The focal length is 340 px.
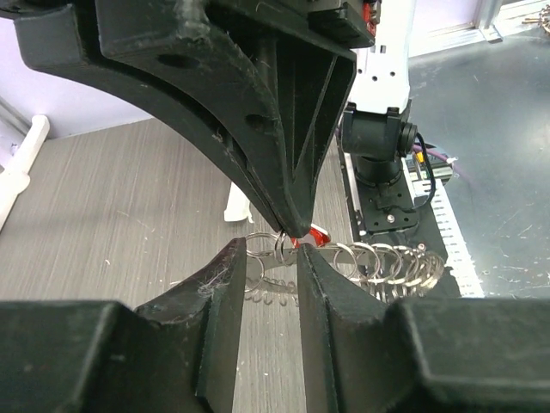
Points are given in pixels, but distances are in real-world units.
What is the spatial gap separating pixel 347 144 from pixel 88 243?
1.527ft

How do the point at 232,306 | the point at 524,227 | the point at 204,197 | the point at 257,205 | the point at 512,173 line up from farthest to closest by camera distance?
the point at 204,197, the point at 512,173, the point at 524,227, the point at 257,205, the point at 232,306

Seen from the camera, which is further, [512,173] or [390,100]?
[512,173]

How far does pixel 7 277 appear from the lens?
582 mm

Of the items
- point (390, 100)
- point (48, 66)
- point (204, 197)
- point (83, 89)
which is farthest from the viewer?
point (83, 89)

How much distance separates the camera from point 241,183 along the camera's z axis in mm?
126

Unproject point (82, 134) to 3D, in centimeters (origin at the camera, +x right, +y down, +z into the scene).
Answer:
(-43.4, -16.5, 75.1)

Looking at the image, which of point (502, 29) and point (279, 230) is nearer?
point (279, 230)

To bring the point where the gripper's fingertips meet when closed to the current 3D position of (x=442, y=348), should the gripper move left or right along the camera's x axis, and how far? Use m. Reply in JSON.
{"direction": "right", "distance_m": 0.018}

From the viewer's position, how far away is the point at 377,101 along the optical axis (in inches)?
14.53

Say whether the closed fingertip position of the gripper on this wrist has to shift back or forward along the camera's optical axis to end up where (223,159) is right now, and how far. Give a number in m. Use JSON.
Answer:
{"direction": "back", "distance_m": 0.035}

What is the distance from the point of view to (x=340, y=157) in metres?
0.55

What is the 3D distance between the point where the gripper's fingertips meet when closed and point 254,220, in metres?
0.38

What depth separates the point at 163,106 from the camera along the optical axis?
0.09 meters

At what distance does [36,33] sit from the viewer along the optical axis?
68 mm

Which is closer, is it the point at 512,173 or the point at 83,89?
the point at 512,173

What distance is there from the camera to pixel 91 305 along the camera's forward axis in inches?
1.38

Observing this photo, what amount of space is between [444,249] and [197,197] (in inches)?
15.20

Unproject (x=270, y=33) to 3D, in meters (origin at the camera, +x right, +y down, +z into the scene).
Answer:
(-0.001, -0.040, 0.077)

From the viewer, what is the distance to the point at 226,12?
0.06m

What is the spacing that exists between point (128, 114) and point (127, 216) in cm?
32.5

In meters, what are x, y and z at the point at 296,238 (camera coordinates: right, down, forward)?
(0.009, 0.014, 0.153)

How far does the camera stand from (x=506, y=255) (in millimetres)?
409

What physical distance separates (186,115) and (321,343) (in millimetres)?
69

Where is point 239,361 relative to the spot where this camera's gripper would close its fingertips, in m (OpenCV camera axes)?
(-0.043, 0.175, 0.270)

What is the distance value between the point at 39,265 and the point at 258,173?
2.048 ft

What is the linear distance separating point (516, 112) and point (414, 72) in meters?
0.18
